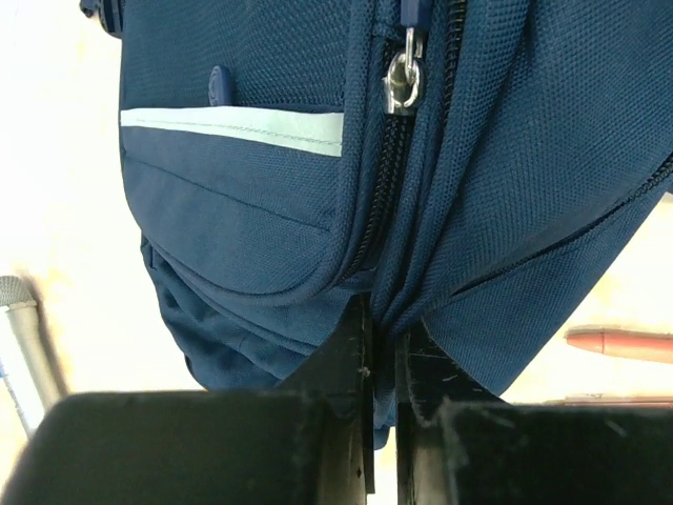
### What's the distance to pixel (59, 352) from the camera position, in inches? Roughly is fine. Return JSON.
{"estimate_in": 18}

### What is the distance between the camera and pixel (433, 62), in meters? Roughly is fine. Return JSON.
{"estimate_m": 0.09}

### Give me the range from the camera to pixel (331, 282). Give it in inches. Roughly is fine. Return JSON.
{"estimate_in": 5}

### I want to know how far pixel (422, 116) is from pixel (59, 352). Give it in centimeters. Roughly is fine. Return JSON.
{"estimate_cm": 47}

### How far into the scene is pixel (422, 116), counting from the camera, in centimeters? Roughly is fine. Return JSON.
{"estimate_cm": 9}

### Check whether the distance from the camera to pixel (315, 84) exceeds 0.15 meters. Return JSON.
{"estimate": false}

